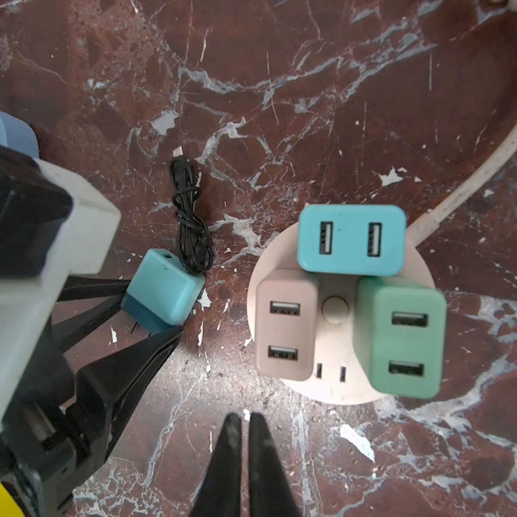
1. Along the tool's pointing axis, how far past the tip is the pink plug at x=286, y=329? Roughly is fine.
4cm
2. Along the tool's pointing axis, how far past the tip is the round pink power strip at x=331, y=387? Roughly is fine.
6cm
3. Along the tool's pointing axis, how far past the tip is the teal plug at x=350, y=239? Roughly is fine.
4cm
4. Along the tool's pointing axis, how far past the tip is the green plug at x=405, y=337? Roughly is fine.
3cm
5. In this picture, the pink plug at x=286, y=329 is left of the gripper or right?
right
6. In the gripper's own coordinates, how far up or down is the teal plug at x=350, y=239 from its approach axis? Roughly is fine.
up 4cm
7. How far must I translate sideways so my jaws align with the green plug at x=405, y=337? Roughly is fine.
right 6cm
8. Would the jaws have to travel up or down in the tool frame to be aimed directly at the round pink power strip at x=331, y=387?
down
